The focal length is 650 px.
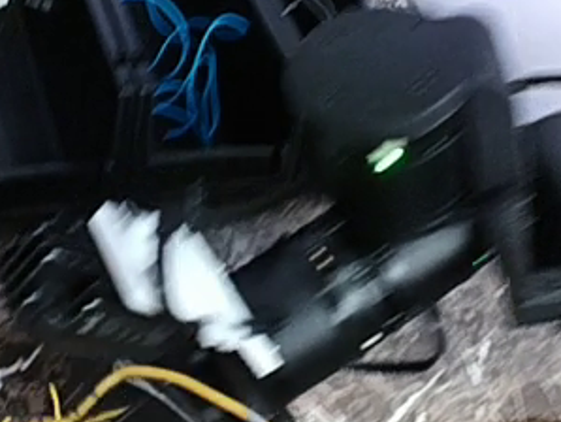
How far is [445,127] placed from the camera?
182 millimetres

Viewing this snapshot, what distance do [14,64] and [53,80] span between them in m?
0.030

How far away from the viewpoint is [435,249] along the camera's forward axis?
0.776 ft

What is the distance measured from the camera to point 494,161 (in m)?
0.200

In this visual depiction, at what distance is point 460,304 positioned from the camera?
50.0 cm

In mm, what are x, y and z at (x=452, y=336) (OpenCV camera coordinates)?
(130, 97, 477)

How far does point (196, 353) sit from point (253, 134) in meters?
0.214

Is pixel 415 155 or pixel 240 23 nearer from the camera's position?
pixel 415 155

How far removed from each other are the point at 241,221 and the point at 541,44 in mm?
501

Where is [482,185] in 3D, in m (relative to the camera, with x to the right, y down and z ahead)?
(0.068, -0.008, 0.209)

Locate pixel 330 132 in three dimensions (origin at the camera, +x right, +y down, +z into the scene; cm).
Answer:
(1.4, -2.2, 18.5)

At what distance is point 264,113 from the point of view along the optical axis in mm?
400

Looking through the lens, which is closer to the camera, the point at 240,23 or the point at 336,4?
the point at 240,23

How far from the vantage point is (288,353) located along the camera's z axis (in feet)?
0.754

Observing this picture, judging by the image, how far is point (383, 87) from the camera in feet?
0.614

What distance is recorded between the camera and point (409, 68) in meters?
0.189

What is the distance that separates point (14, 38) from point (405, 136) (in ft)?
0.933

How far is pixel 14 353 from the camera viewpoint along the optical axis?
0.935ft

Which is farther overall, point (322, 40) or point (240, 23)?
point (240, 23)

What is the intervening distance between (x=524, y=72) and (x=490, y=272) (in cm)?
31.9

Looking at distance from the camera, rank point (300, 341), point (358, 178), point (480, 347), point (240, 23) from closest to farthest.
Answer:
point (358, 178)
point (300, 341)
point (240, 23)
point (480, 347)

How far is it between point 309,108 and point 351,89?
14 mm

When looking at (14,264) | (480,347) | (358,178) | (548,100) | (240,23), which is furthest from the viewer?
(548,100)
